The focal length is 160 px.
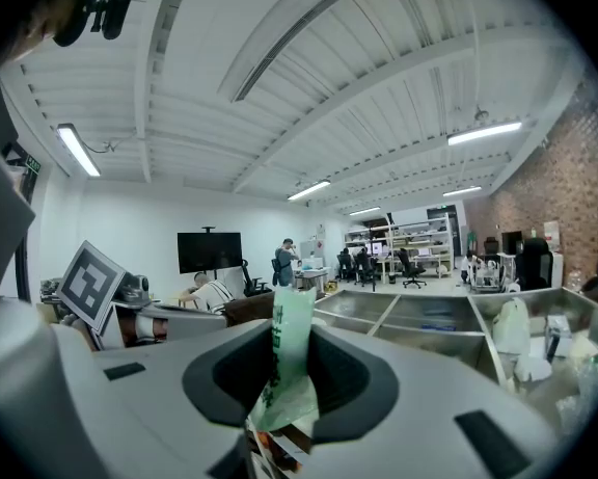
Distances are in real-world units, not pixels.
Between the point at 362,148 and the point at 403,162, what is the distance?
106.2 centimetres

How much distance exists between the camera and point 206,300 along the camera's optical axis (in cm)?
186.3

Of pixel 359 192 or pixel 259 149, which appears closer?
pixel 259 149

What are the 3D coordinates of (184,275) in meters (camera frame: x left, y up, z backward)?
(2.156, -0.683, -2.482)

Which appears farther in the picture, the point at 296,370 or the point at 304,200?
the point at 304,200

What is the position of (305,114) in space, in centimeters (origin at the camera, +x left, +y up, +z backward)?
(-9.7, 152.0, -162.1)

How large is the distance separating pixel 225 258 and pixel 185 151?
2.014 m

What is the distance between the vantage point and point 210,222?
9.590ft

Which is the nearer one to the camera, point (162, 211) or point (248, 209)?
point (162, 211)

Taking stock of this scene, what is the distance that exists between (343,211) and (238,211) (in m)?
3.369

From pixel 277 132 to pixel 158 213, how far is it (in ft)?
8.425

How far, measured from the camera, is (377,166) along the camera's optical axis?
2.605m

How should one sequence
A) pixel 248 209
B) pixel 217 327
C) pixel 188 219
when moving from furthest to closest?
1. pixel 248 209
2. pixel 188 219
3. pixel 217 327

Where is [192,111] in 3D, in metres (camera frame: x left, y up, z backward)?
(1.180, 1.458, -1.254)

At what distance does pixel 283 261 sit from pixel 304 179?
6.386 feet

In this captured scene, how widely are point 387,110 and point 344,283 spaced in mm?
4401

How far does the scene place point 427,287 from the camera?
312.6cm

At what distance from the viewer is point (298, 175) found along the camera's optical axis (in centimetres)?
320.6

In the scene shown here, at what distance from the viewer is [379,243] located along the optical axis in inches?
173.93

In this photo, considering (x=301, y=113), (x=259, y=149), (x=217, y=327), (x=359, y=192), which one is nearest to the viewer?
(x=217, y=327)

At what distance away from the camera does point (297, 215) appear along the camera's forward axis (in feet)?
14.534

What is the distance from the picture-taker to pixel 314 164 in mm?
2850

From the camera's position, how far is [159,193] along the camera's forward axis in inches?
91.03
